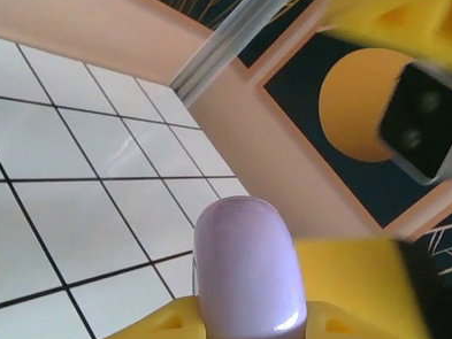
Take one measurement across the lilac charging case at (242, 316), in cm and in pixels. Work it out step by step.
Physical size ≈ 1.8 cm
Opposite edges: (204, 321), (306, 309)
Apparent size = √((306 − 204)² + (321 − 309)²) = 103 px
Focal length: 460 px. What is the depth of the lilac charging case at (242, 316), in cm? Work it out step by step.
Distance from the camera = focal length × physical size ÷ apparent size = 460 × 1.8 ÷ 103 = 8.0 cm
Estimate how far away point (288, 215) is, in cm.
75.2
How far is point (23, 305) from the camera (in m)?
0.29
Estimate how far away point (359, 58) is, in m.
0.72
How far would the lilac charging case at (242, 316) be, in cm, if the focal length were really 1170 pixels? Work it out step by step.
Distance from the camera = focal length × physical size ÷ apparent size = 1170 × 1.8 ÷ 103 = 20.4 cm
